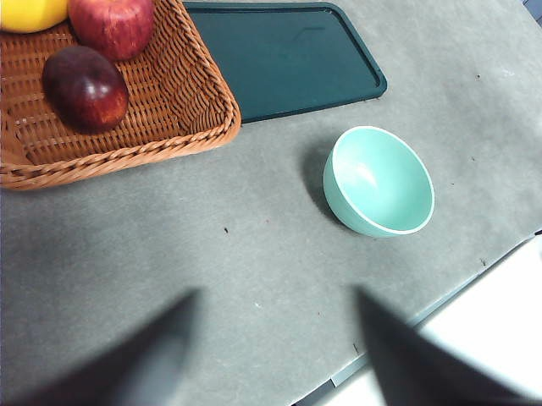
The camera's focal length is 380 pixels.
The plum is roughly 0.06 m across.
